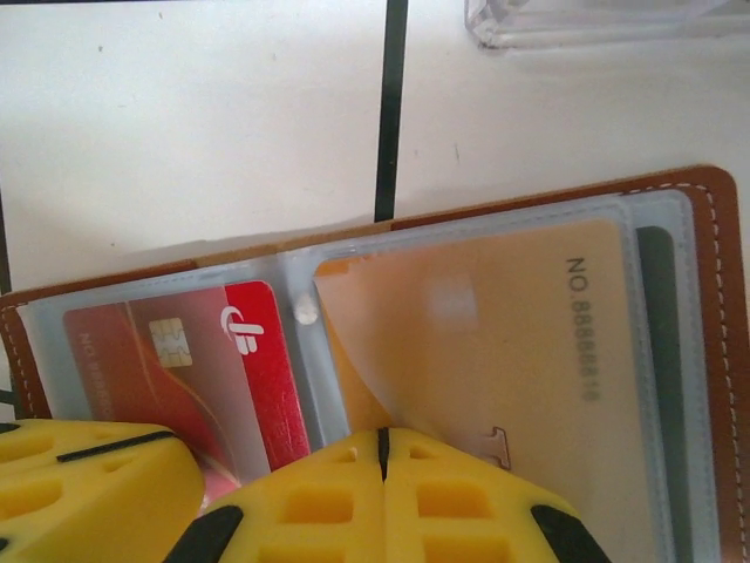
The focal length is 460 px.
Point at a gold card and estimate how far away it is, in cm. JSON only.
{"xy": [488, 345], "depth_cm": 8.2}
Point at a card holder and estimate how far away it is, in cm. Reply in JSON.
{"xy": [699, 198], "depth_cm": 7.5}
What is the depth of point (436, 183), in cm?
8.9
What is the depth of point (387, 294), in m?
0.084
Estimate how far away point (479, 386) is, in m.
0.084
